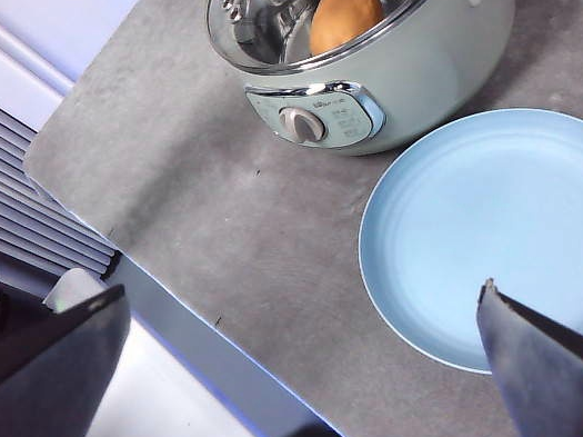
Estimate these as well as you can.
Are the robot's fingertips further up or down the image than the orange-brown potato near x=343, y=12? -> The robot's fingertips are further down in the image.
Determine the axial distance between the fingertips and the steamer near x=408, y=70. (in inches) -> 10.2 in.
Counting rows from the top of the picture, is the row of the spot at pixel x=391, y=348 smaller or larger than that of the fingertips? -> The row number is larger for the spot at pixel x=391, y=348.
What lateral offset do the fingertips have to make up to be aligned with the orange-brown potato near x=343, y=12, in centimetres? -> 3.2 cm to the right to line up with the orange-brown potato near x=343, y=12.
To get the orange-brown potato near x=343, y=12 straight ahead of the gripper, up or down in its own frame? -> To aim directly at the orange-brown potato near x=343, y=12, the end effector must shift, in its own frame, up.
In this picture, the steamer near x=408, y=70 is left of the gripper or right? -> The steamer near x=408, y=70? right.
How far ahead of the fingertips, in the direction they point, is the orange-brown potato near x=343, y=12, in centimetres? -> 32.5 cm from the fingertips.
